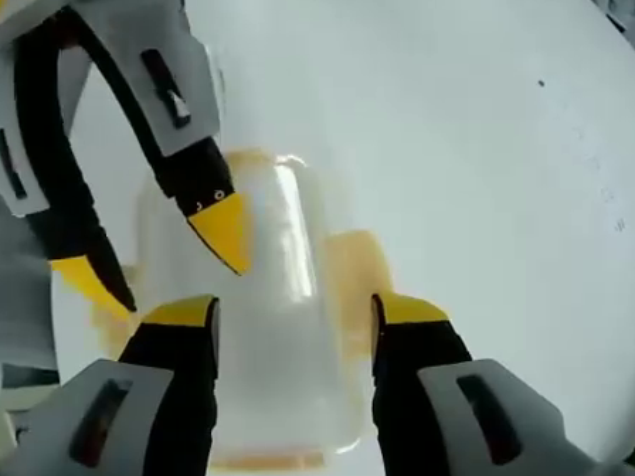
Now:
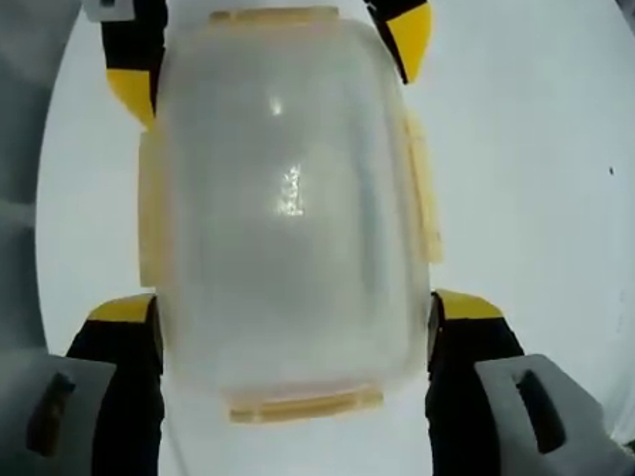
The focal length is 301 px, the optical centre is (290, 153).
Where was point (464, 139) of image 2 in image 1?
[349, 79]
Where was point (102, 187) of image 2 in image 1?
[107, 148]
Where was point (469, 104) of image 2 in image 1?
[354, 58]
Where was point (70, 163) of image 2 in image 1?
[87, 141]
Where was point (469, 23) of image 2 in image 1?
[359, 10]
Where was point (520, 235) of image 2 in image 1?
[424, 137]
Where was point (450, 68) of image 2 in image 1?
[337, 41]
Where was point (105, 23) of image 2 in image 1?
moved
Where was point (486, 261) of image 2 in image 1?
[387, 157]
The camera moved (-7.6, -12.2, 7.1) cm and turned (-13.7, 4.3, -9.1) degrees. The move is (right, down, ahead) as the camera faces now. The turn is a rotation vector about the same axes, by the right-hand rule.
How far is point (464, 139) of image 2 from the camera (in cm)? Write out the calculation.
Same point in image 1: (349, 79)
Lens distortion: too large to triangulate
Depth by eye ≈ 19.9 cm
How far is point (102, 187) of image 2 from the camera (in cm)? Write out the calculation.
Same point in image 1: (107, 148)
Lens distortion: too large to triangulate
Depth by eye ≈ 17.4 cm
